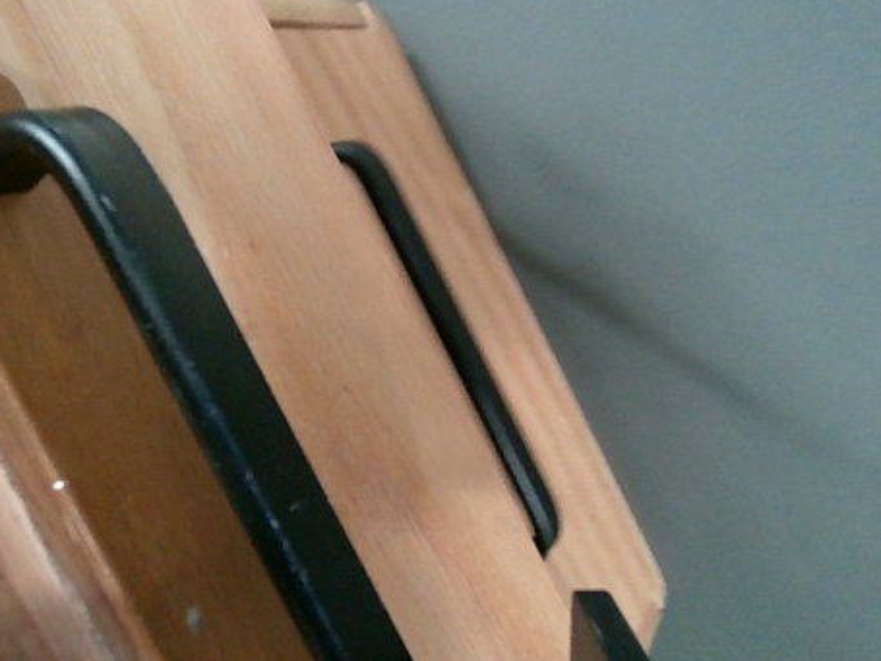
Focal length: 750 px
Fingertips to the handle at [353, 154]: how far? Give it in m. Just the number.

0.158

